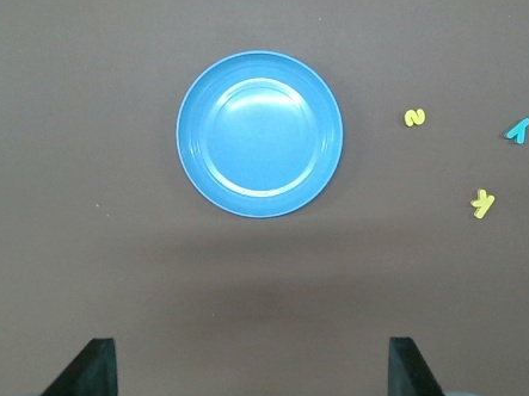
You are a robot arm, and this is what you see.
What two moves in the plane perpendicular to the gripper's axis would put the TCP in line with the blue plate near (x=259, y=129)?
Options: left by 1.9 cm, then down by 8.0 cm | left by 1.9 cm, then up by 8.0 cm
left by 1.9 cm, then up by 8.0 cm
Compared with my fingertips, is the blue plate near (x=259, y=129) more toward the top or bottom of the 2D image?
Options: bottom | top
top
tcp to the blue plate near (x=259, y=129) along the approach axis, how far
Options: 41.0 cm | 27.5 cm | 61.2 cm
41.0 cm
